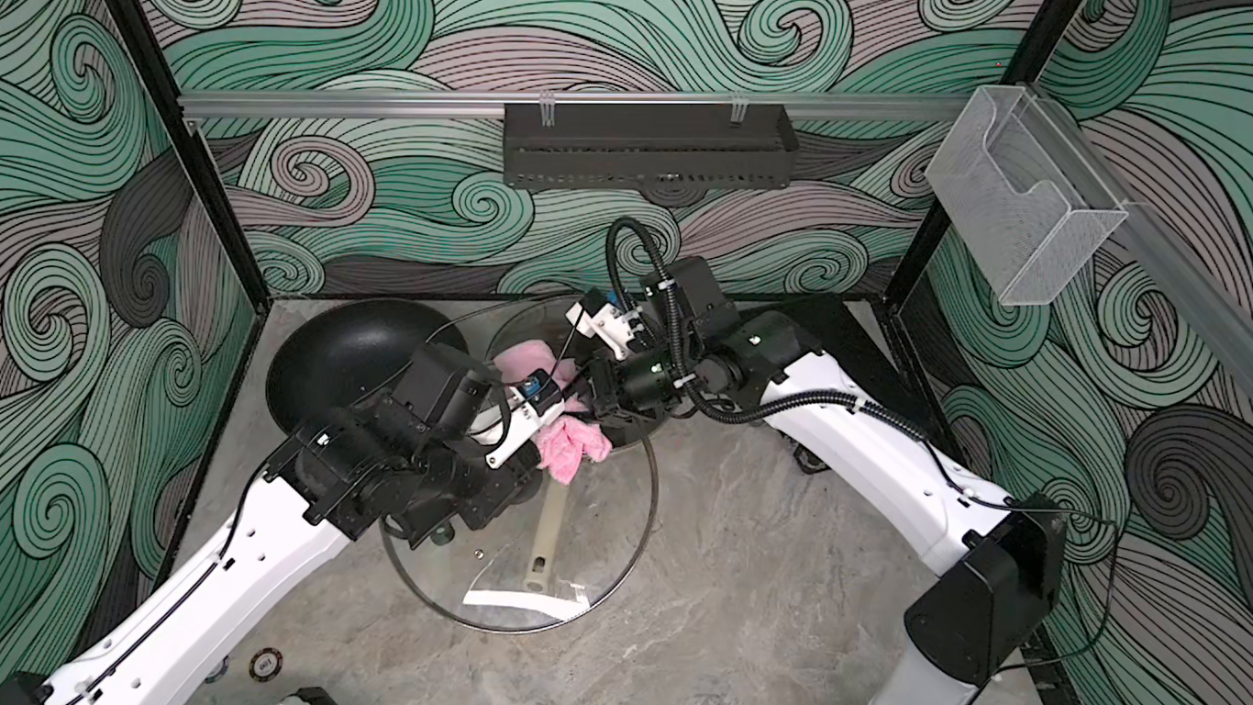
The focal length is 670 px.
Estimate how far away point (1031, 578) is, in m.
0.494
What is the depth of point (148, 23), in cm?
89.3
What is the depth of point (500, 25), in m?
0.904
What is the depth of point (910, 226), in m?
1.161
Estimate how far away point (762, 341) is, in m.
0.564
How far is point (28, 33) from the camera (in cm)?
72.7
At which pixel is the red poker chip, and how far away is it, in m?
(265, 664), 0.826 m
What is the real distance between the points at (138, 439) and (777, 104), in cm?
101.6
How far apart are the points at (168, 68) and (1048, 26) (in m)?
1.194
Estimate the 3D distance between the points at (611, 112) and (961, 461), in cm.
78.3
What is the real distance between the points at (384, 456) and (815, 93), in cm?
85.1
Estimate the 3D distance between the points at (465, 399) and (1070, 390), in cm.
82.7
